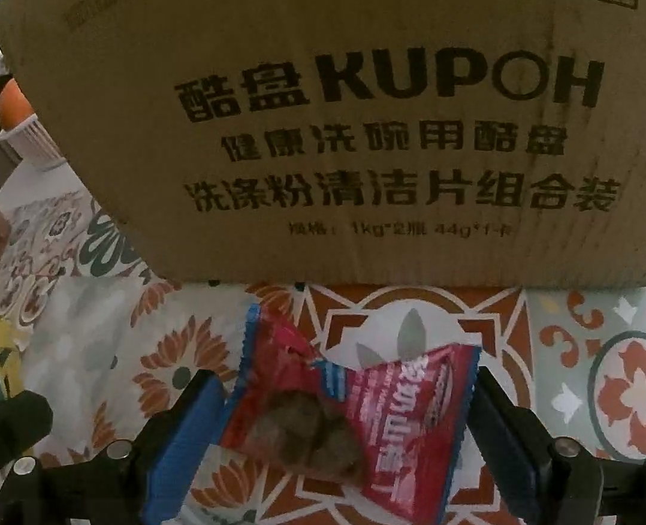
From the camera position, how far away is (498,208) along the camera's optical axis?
0.10 metres

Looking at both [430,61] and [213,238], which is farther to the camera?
[213,238]

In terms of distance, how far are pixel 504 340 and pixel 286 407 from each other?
81mm

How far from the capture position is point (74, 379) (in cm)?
15.6

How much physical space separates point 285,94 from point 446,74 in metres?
0.04

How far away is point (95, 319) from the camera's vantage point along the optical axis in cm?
17.8

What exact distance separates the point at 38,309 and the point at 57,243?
0.07m

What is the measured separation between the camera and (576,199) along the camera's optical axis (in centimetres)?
8.6

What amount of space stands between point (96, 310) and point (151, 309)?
1.74 inches

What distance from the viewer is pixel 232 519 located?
0.10 m

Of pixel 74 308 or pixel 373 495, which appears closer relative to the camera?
pixel 373 495

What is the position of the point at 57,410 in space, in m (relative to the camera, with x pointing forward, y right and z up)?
(0.147, -0.142, -0.076)

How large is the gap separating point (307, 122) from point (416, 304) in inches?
3.28

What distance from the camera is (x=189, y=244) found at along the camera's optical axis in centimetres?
14.2

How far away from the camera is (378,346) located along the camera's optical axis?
133 mm

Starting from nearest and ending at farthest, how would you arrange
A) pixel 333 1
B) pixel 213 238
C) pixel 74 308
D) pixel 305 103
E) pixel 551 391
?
pixel 333 1, pixel 305 103, pixel 551 391, pixel 213 238, pixel 74 308

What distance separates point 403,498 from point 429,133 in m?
0.10

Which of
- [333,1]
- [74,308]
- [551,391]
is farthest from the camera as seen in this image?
[74,308]

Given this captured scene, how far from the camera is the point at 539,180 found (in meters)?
0.09

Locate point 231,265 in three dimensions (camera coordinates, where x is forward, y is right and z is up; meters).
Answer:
(0.151, -0.038, -0.001)

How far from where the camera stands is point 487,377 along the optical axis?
0.10 metres

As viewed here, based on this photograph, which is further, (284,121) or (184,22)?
(284,121)

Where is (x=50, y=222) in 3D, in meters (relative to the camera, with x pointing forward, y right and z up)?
(0.265, -0.245, 0.038)
